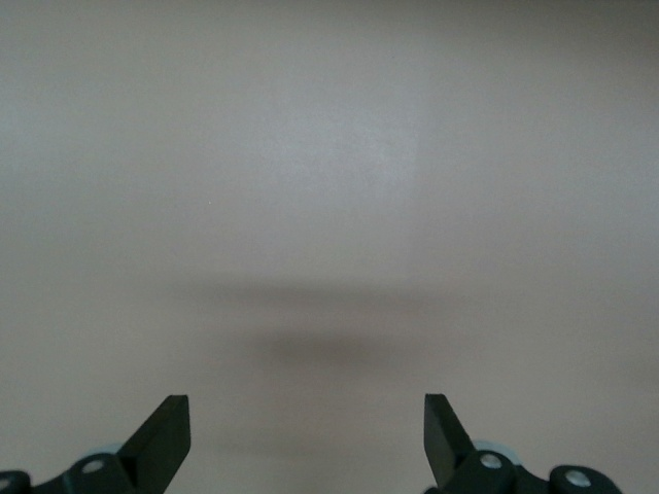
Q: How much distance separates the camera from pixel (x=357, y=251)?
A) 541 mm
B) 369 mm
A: A
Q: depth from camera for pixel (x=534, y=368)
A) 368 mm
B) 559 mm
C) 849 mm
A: B
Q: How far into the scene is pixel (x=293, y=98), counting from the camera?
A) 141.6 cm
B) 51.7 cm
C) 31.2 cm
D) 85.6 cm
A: B
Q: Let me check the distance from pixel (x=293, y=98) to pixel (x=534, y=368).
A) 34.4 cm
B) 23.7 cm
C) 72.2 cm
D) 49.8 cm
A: D
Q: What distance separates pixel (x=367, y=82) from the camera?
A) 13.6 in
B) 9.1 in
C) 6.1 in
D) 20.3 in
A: D
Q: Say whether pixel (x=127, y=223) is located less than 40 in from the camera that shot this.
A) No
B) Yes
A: B
